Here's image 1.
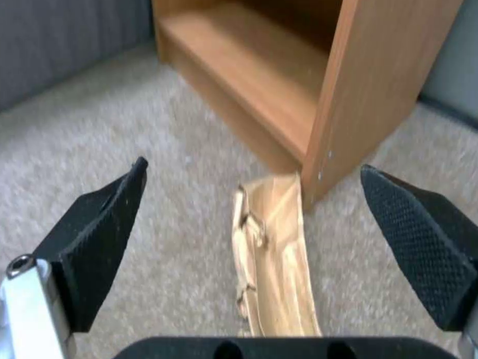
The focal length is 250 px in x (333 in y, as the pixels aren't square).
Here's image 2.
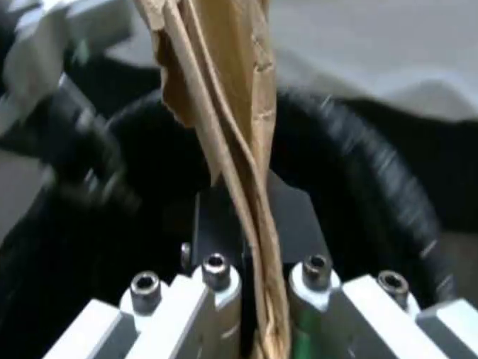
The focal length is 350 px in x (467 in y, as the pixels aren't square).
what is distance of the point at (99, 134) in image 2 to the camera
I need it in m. About 0.216 m
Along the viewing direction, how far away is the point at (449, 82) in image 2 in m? About 0.447 m
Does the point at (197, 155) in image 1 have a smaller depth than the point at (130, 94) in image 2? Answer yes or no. Yes
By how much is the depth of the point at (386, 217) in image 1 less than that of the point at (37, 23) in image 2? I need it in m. 0.061 m
